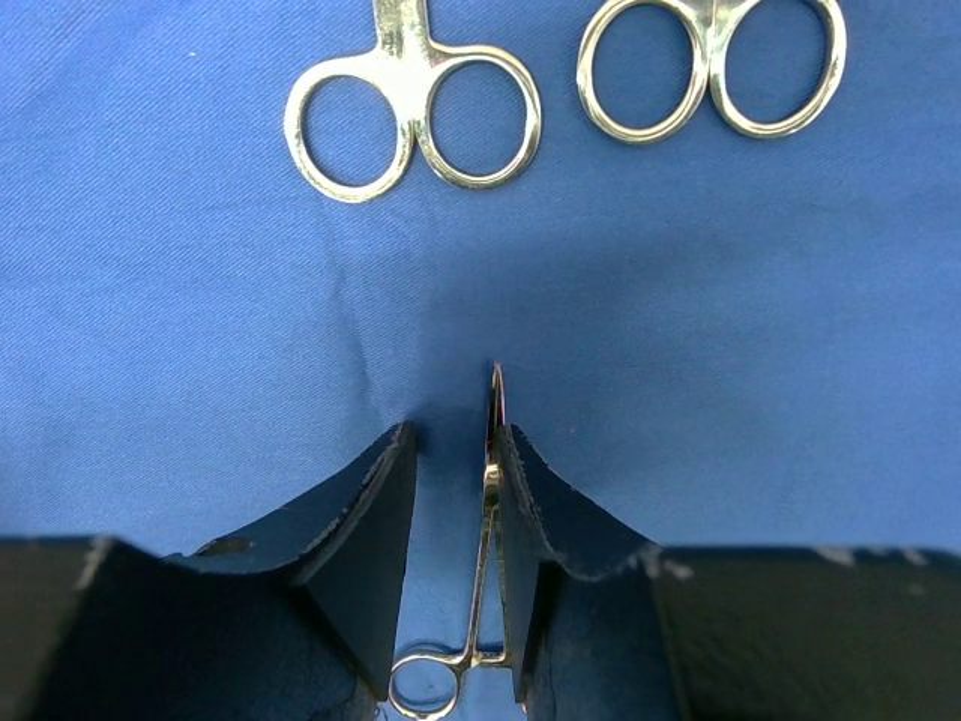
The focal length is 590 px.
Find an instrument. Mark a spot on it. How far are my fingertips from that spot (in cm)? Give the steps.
Where the fingertips would meet: pixel (457, 435), depth ≈ 14.9 cm
Instrument: pixel (409, 63), depth ≈ 12.0 cm
Ahead = object depth − fingertip depth = 12.0 − 14.9 = -2.9 cm
Right of the fingertips ≈ -0.9 cm
Down from the fingertips ≈ -7.9 cm
Straight-line distance = √(ahead² + right² + down²) = √((-2.9)² + (-0.9)² + (-7.9)²) = 8.5 cm
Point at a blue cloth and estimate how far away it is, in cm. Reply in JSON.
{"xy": [718, 314], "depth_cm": 13.9}
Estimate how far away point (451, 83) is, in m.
0.12
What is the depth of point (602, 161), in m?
0.13
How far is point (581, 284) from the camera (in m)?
0.14
